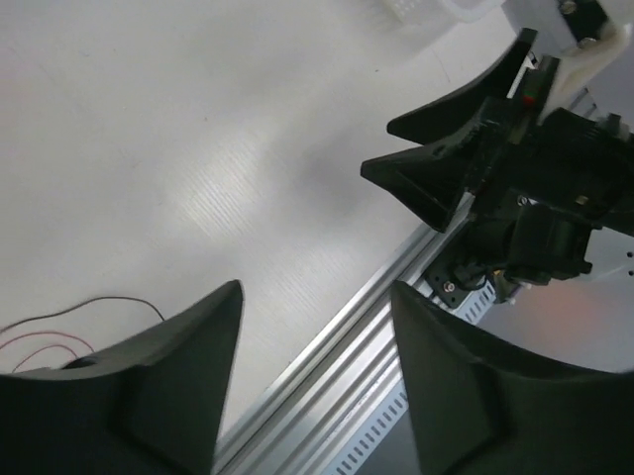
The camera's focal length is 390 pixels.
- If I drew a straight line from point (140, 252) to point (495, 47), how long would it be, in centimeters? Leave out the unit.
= 52.7
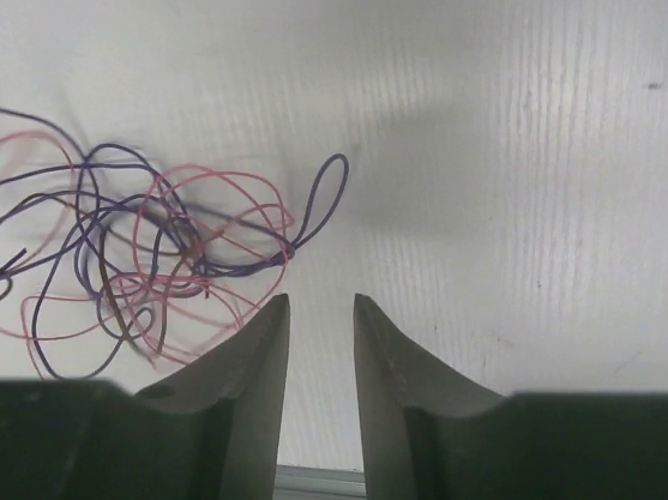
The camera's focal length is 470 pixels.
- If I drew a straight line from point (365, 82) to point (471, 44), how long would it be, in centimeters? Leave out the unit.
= 4.3
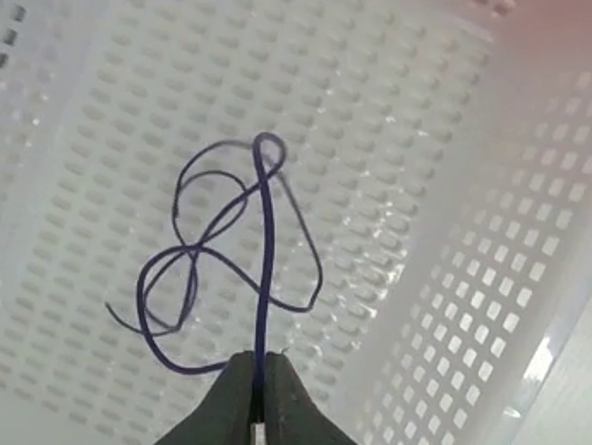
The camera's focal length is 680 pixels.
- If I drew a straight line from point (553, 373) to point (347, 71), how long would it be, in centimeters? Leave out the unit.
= 18.5
